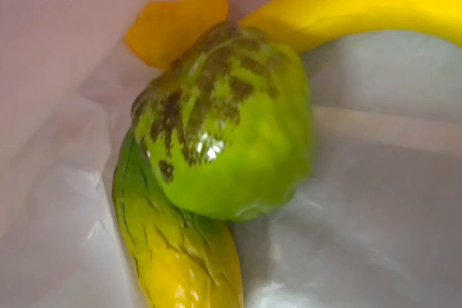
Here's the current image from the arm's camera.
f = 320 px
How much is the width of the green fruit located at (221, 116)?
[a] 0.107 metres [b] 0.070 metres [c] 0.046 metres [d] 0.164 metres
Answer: b
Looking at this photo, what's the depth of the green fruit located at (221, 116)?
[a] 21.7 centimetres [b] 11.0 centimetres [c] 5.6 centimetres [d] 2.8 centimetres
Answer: b
